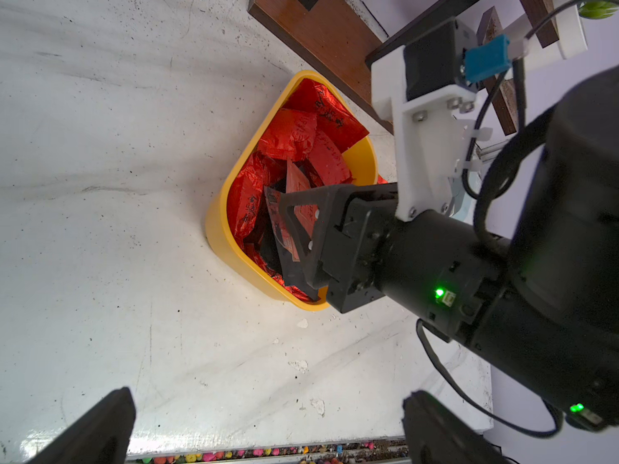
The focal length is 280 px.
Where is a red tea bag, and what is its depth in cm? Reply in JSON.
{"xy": [288, 136], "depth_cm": 30.3}
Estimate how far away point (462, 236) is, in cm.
14.8
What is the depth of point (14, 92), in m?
0.215
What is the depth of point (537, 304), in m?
0.101
